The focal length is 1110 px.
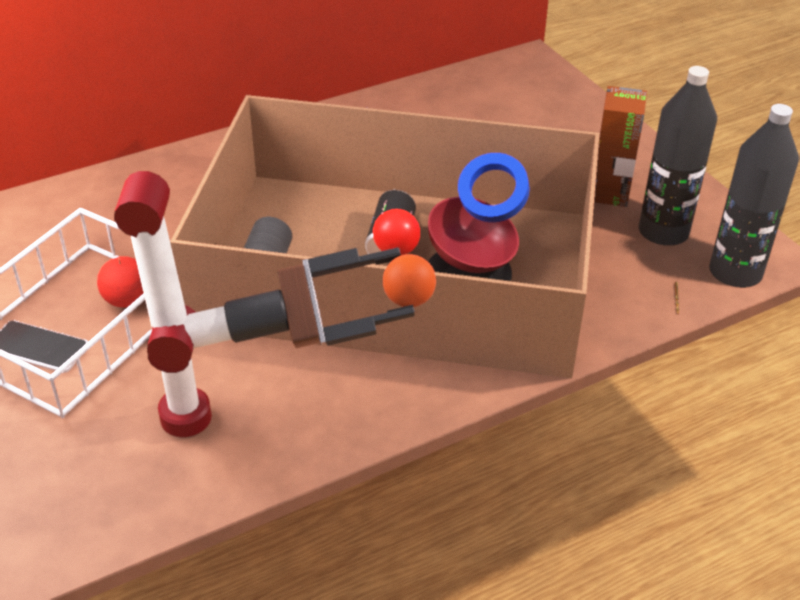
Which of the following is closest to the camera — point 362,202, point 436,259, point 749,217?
point 749,217

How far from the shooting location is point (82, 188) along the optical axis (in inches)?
78.06

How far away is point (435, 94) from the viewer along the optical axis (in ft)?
7.291

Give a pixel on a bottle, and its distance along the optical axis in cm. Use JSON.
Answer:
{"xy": [755, 202], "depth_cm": 169.0}

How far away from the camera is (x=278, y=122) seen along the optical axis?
1919 mm

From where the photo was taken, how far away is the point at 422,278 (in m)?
1.365

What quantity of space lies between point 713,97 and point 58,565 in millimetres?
2606

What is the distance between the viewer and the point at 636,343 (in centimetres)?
170.8

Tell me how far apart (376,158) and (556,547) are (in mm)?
849

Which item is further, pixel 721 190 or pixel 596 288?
pixel 721 190

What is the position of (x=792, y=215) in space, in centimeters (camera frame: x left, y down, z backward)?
(-104.8, -22.6, -296.8)

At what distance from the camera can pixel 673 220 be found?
72.61 inches

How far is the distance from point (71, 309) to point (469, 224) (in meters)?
0.657

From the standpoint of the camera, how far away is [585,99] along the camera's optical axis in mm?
2214

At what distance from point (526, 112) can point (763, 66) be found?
1671 mm

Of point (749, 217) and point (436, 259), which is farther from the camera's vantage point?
point (436, 259)

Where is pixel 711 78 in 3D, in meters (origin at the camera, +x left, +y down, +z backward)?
(-0.973, -0.692, -3.474)

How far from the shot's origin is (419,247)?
1.867 m
